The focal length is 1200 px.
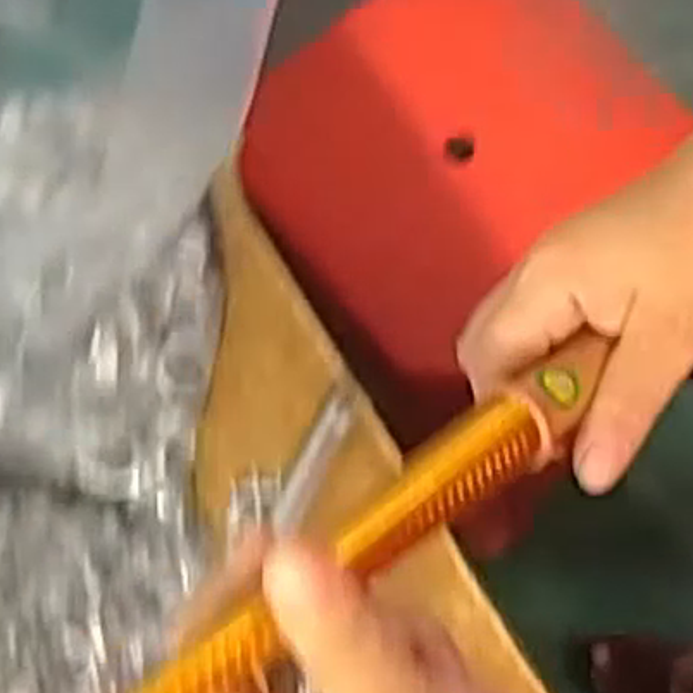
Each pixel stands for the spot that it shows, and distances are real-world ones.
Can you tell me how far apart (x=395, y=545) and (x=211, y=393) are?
28.0 centimetres

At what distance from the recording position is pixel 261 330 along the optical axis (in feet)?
1.92

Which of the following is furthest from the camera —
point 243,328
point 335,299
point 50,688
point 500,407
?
point 335,299

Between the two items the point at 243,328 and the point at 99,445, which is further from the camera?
the point at 243,328

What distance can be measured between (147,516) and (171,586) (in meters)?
0.03

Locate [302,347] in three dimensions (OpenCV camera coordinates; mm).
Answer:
(-21, 0, 577)

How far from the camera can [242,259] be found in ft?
1.94

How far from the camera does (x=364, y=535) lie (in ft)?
1.04

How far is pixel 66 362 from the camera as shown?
52.6cm

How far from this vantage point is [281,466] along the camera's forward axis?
56.8 centimetres

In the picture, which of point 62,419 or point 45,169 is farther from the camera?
point 45,169

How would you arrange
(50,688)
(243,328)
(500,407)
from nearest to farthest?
(500,407), (50,688), (243,328)

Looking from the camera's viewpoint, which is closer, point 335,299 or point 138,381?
point 138,381

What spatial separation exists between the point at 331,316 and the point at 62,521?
0.33 m

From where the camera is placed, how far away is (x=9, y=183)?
1.905ft

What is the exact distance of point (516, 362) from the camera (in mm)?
378

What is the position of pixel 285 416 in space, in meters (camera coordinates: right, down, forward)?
(-0.028, 0.033, 0.572)

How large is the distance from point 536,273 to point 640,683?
0.92m

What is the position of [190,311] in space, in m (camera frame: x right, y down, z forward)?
(-0.072, -0.017, 0.572)

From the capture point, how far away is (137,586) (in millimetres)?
532

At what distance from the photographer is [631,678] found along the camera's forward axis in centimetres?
119.0

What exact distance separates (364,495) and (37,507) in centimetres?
14.1

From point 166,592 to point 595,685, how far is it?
767 mm
